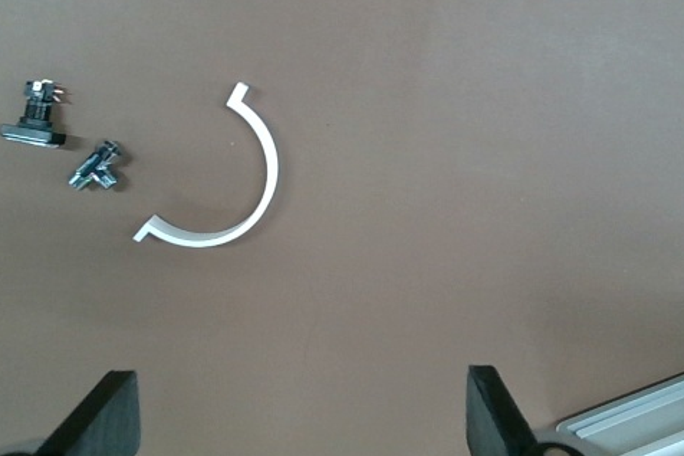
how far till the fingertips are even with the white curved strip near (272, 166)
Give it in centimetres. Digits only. 40.5
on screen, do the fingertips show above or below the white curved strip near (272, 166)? below
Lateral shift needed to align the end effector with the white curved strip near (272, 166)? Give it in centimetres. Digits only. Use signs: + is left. 6.0
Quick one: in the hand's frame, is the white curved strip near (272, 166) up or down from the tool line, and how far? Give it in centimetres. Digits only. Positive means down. -3.1
